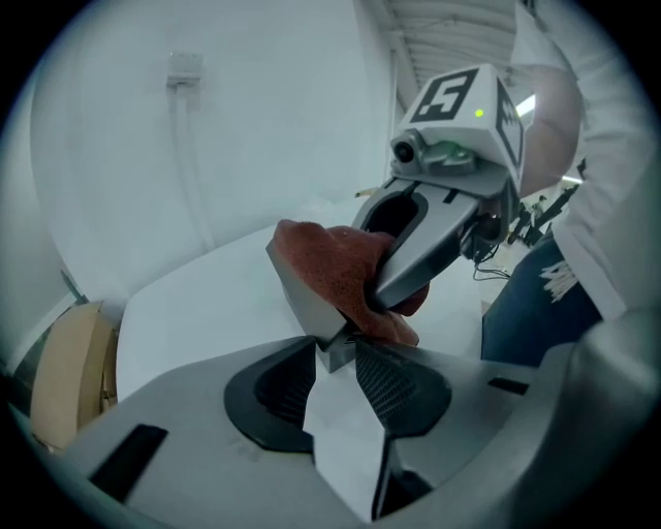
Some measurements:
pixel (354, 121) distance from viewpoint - 27.5 in
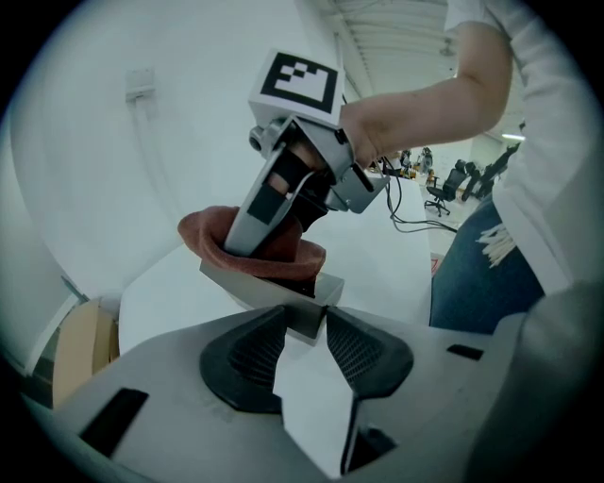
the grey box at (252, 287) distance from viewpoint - 4.5 in
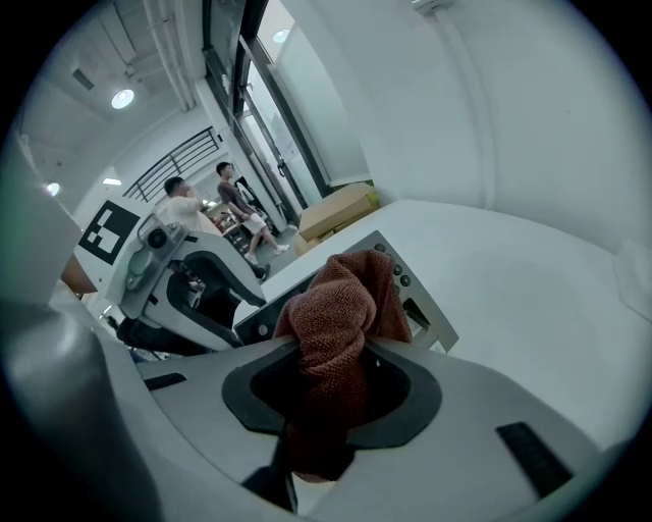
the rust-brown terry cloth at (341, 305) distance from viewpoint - 3.4 in
